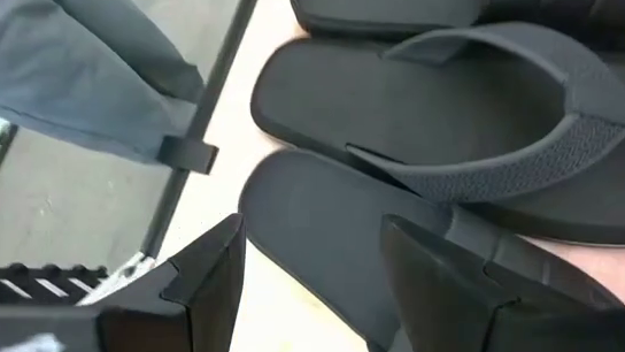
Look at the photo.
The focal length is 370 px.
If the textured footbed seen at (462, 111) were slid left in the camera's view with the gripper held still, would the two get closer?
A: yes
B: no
A: yes
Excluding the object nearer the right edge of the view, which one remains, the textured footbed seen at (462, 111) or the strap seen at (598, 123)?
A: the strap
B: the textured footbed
B: the textured footbed
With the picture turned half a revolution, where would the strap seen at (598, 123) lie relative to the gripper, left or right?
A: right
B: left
B: left
